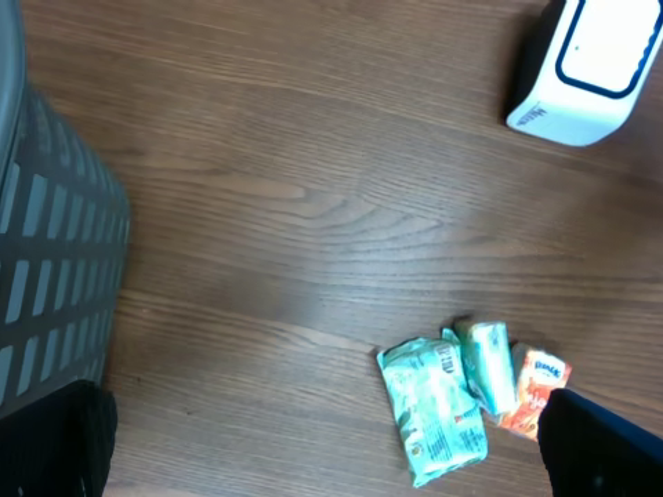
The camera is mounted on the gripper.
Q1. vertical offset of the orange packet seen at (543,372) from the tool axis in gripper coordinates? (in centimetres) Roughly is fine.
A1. Down 20 cm.

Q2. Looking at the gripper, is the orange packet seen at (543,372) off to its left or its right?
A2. Right.

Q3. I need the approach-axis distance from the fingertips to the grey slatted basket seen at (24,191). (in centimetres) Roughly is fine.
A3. About 9 cm.

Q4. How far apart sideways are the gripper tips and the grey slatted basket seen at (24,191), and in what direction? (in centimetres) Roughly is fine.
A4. Left 12 cm.

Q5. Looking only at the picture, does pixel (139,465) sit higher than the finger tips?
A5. No.

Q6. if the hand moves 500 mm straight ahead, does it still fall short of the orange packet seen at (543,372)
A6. No.

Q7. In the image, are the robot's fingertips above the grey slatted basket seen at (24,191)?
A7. No.

